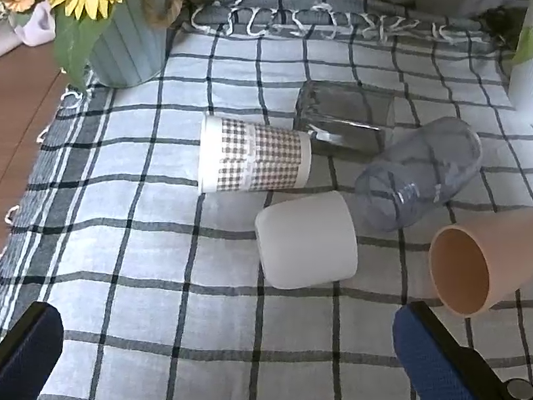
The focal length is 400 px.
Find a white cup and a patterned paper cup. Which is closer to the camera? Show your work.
White cup: pixel (306, 238), depth ~ 27.6 cm
Patterned paper cup: pixel (241, 155), depth ~ 33.1 cm
Comparison: 27.6 < 33.1
Answer: white cup
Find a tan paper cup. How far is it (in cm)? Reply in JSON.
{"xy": [507, 255], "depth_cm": 24.5}
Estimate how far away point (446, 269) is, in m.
0.303
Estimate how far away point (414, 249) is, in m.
0.328
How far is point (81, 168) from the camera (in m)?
0.404
